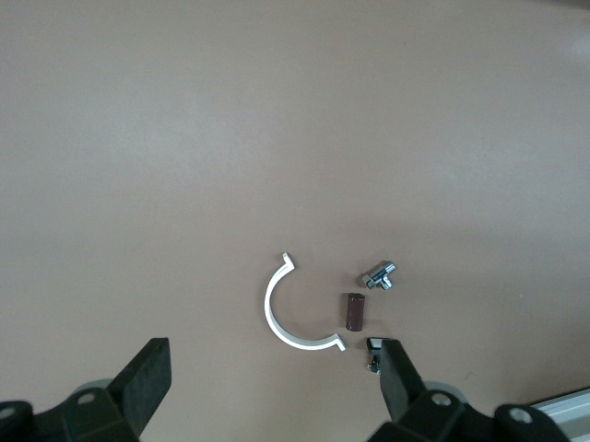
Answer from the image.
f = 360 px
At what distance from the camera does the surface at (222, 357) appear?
25.5in

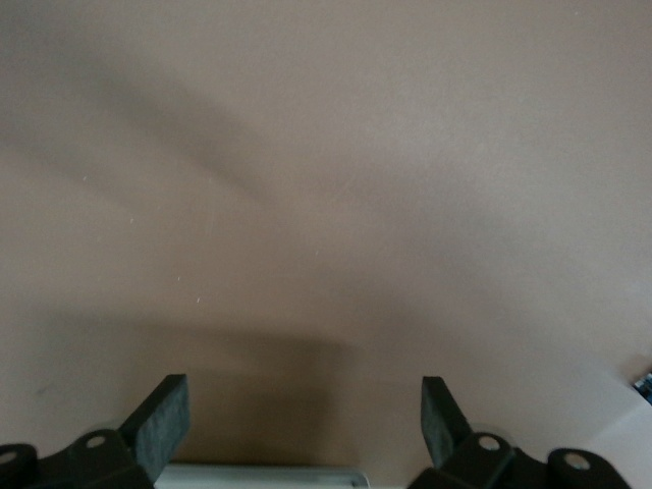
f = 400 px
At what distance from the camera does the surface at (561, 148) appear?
12.5in

